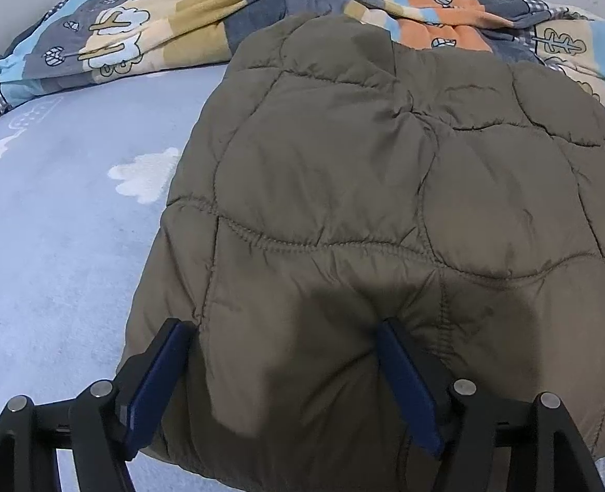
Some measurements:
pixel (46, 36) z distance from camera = 38.1cm.
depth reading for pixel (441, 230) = 12.4cm.
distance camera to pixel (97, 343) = 17.5cm.
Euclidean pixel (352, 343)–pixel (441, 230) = 5.8cm.
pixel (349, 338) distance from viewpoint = 11.5cm.
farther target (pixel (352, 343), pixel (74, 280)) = Pixel (74, 280).
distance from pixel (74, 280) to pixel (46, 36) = 59.3cm.
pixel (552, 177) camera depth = 12.9cm.
